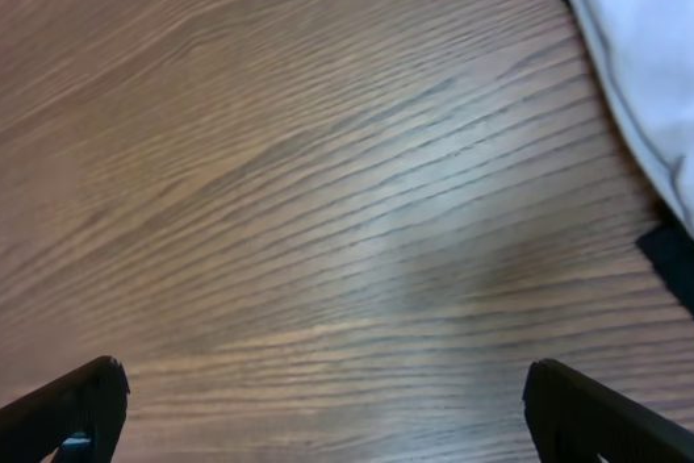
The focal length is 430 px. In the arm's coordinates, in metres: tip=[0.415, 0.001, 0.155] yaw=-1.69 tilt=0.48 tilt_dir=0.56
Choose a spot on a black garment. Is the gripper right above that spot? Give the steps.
Black garment: at (684, 265)
Spot straight below the gripper: (412, 267)
Error right in the image ~ 0.125 m
Error up in the image ~ 0.011 m
Image right, in the arm's axes = (cos(yaw), sin(yaw)) = (cos(-1.69), sin(-1.69)) = (-0.119, -0.993)
Image up, in the arm's axes = (-sin(yaw), cos(yaw)) = (0.993, -0.119)
Move = error right * image right + error up * image up = 0.125 * (-0.119, -0.993) + 0.011 * (0.993, -0.119) = (-0.004, -0.125) m
Target = tip + move = (0.415, 0.001) + (-0.004, -0.125) = (0.411, -0.124) m
Length of the move = sqrt((-0.004)**2 + (-0.125)**2) = 0.125 m
Lined up (within 0.02 m)? 0.125 >= 0.02, so no
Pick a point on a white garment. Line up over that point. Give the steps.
White garment: at (665, 34)
Spot straight below the gripper: (412, 267)
Error right in the image ~ 0.103 m
Error up in the image ~ 0.107 m
Image right, in the arm's axes = (cos(yaw), sin(yaw)) = (cos(-1.69), sin(-1.69)) = (-0.119, -0.993)
Image up, in the arm's axes = (-sin(yaw), cos(yaw)) = (0.993, -0.119)
Move = error right * image right + error up * image up = 0.103 * (-0.119, -0.993) + 0.107 * (0.993, -0.119) = (0.094, -0.115) m
Target = tip + move = (0.415, 0.001) + (0.094, -0.115) = (0.509, -0.114) m
Length of the move = sqrt(0.094**2 + (-0.115)**2) = 0.149 m
Lined up to begin with (within 0.02 m)? 0.149 >= 0.02, so no
